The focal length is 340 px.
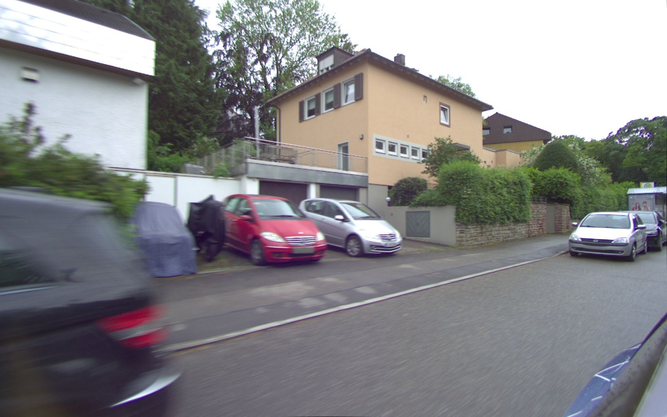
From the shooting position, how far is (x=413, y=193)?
49.8 feet

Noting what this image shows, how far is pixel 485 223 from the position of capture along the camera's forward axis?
14.2 meters

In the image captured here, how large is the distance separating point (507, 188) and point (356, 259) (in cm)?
942

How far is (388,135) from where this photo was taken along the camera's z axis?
1807cm

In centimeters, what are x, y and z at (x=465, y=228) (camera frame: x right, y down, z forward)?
(524, 90, 1323)

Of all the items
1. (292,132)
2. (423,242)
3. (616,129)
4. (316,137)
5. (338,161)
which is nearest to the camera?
(423,242)

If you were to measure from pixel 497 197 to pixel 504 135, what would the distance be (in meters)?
31.9

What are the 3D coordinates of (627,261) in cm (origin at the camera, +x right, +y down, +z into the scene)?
(853, 156, 987)

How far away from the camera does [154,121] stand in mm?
22879

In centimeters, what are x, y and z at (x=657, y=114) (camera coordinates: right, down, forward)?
(5707, -1497, 5985)

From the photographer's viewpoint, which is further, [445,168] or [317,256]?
[445,168]

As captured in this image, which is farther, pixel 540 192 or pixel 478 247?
pixel 540 192

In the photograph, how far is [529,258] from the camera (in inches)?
394

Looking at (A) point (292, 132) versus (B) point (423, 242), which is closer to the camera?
(B) point (423, 242)

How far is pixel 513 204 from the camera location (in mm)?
15303

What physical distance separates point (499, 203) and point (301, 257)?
10.5 metres

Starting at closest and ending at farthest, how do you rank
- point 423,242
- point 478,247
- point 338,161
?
point 478,247, point 423,242, point 338,161

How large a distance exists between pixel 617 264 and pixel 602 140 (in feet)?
246

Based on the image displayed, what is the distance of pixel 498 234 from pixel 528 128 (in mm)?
32462

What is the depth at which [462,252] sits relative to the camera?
36.4 ft

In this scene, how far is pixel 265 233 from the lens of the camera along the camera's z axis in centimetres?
767

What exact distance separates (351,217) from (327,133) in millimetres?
10498

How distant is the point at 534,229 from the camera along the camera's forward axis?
17.4m
